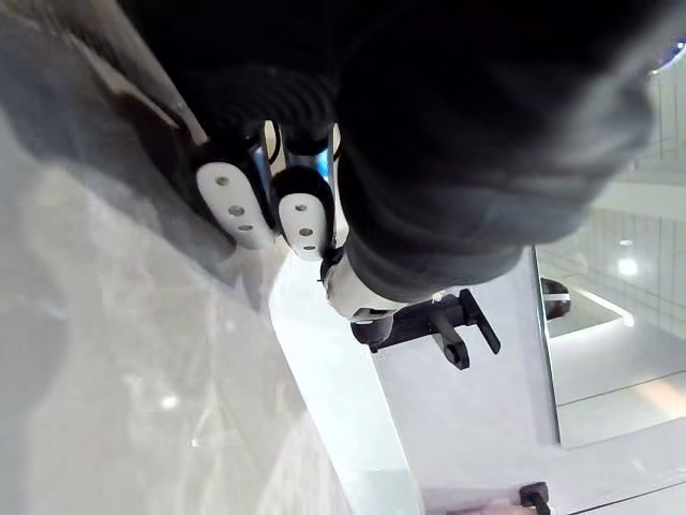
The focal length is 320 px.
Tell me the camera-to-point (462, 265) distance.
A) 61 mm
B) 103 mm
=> A
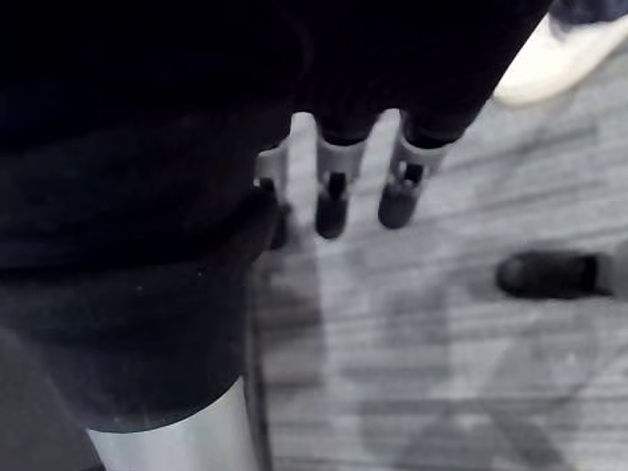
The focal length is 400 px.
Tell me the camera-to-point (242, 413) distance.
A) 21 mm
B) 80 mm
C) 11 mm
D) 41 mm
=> B
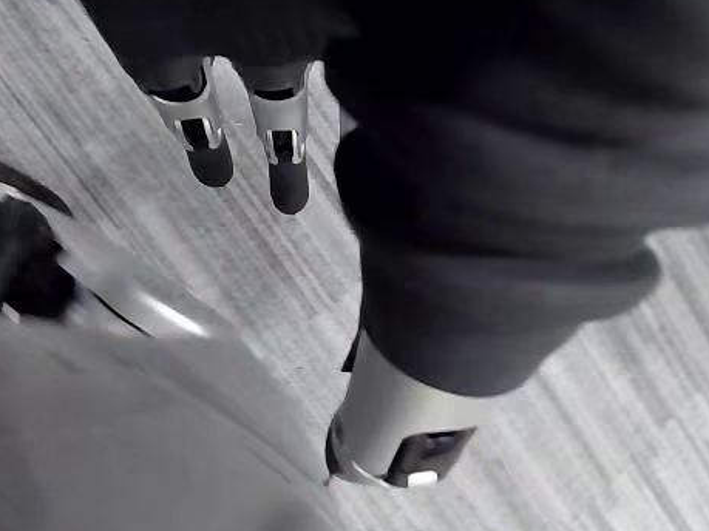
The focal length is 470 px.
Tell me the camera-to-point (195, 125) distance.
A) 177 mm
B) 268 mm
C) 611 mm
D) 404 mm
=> A
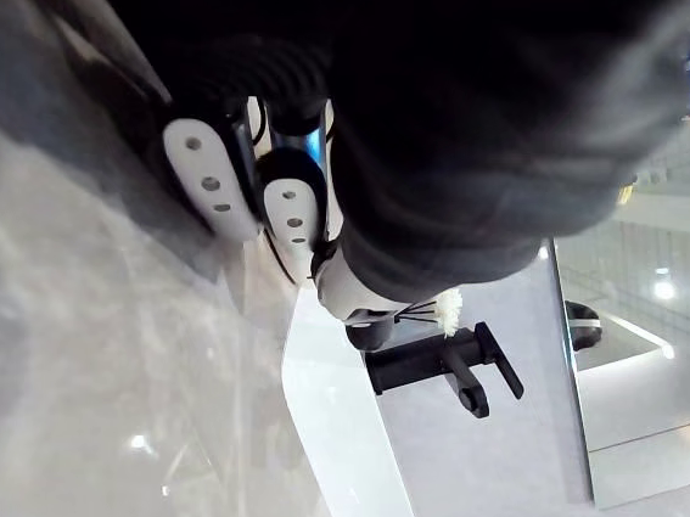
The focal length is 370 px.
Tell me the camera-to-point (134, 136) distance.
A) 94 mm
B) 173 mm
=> A
